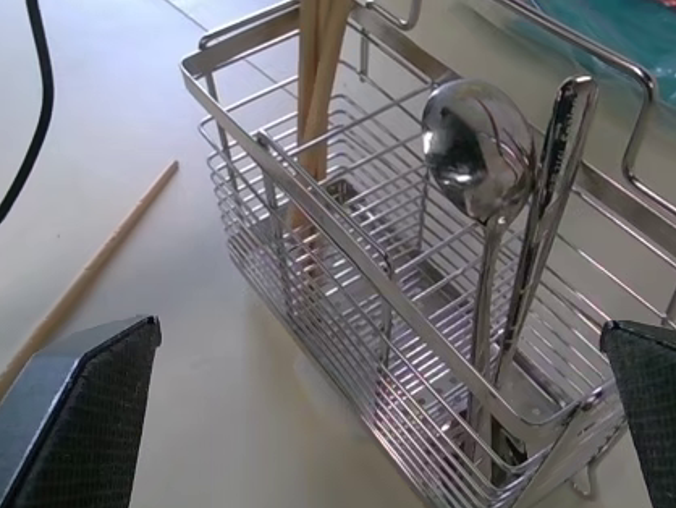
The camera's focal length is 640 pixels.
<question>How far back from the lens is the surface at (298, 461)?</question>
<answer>About 0.304 m.</answer>
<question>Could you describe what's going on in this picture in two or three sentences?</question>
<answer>A wire basket made of shiny metal stands on a pale surface, holding some wooden sticks and a couple of metal utensils. Another thin wooden stick lies on the surface to the left, near a dark cable. Two dark gripper fingers reach in from the lower left and lower right edges.</answer>
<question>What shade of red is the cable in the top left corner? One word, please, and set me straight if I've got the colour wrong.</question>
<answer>Black</answer>
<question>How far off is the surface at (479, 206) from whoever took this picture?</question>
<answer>About 0.215 m.</answer>
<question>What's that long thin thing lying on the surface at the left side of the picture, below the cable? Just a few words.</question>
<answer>A thin wooden stick, like a chopstick</answer>
